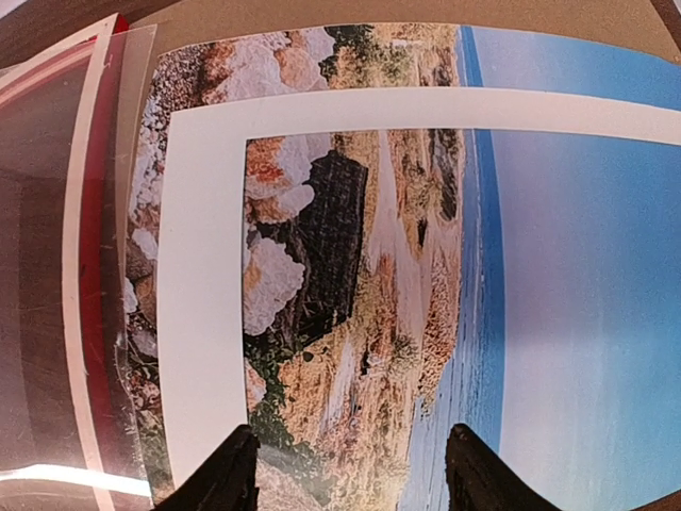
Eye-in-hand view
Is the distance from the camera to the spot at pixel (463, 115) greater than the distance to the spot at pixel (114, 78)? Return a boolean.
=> false
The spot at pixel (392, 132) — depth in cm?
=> ~17.2 centimetres
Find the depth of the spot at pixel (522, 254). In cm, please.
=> ~15.9 centimetres
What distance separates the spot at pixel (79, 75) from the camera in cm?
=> ~20.4 centimetres
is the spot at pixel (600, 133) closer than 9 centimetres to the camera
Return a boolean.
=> false
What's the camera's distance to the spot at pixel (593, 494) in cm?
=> ~14.0 centimetres
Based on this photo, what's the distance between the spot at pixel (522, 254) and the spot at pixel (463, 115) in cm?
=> ~7.6 centimetres
